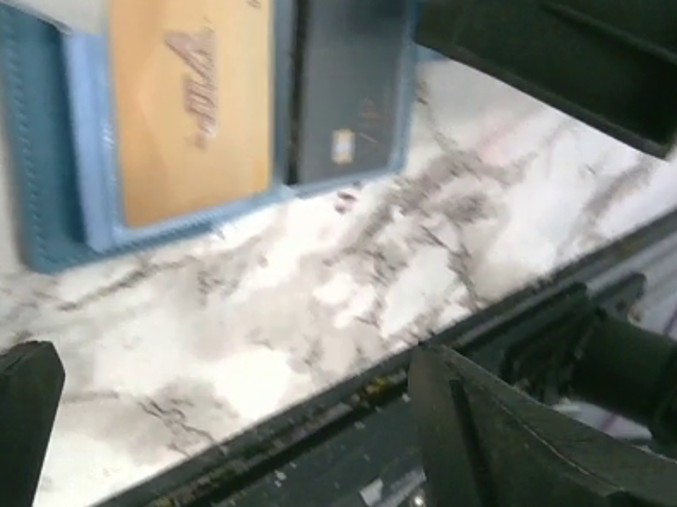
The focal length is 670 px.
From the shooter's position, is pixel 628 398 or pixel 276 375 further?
pixel 628 398

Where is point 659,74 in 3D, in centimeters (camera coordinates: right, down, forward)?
(8.8, -5.0, 19.8)

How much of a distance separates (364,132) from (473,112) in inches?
3.57

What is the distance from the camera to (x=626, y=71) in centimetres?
20.0

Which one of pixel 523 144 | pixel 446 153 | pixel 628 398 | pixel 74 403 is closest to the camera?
pixel 74 403

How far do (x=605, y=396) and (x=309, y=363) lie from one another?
10.49 inches

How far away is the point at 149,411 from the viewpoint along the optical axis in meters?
0.223

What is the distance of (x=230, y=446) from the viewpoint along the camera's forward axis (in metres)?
0.260

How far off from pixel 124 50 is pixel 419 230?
17.7 cm

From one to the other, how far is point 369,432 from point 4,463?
242 millimetres

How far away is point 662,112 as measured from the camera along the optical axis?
0.654ft

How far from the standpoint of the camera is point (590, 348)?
1.543ft

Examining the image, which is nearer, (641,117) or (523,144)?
(641,117)

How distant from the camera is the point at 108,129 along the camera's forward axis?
0.167 metres

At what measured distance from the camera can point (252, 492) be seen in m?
0.282

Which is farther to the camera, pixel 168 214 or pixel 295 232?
pixel 295 232

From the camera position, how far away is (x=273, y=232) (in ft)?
0.796

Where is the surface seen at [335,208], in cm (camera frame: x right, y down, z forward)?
(-0.2, -1.8, 26.4)

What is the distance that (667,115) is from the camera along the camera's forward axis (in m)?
0.199

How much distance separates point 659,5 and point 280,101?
10.8 cm

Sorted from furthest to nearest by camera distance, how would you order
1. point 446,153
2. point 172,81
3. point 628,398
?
point 628,398
point 446,153
point 172,81

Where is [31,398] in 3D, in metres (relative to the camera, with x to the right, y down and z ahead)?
(-0.061, 0.029, 0.128)

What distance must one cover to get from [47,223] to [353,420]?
0.640ft
